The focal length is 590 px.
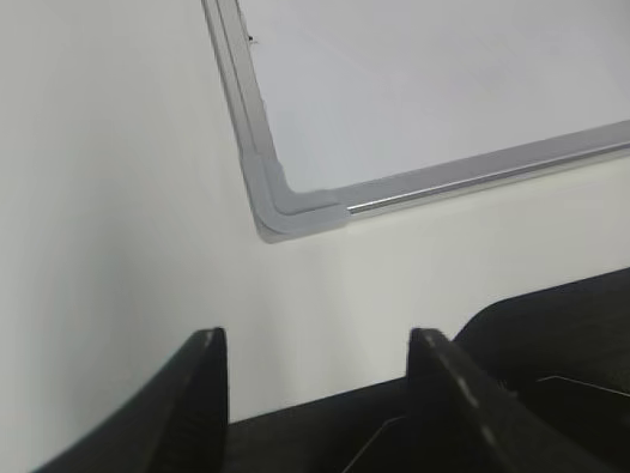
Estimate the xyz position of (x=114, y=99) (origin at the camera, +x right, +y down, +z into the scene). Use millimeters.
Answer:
(-112, -76, 325)

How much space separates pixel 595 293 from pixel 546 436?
0.865ft

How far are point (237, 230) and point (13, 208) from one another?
119 mm

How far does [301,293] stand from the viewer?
0.31m

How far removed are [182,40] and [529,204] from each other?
216 mm

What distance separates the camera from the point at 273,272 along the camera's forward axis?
1.013 ft

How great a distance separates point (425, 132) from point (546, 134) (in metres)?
0.07

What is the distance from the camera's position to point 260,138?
0.32m

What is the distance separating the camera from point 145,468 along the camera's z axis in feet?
0.26

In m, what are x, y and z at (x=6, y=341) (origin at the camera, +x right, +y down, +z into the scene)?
(-0.154, 0.052, 0.293)

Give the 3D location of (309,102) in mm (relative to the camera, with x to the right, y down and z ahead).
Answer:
(-3, -75, 328)

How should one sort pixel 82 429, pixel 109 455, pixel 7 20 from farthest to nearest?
pixel 7 20 → pixel 82 429 → pixel 109 455

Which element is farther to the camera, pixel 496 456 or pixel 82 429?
pixel 82 429

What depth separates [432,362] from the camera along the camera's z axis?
4.40 inches

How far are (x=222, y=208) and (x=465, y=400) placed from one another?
235 mm

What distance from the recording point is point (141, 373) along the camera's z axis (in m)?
0.29

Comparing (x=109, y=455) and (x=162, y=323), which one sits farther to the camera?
(x=162, y=323)

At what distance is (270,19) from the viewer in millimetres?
337

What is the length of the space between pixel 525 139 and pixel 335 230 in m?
0.12

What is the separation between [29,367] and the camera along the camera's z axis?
0.955 ft

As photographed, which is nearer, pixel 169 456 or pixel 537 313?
pixel 169 456

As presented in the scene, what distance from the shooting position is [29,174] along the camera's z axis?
12.31 inches

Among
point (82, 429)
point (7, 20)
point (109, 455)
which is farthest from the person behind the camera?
point (7, 20)
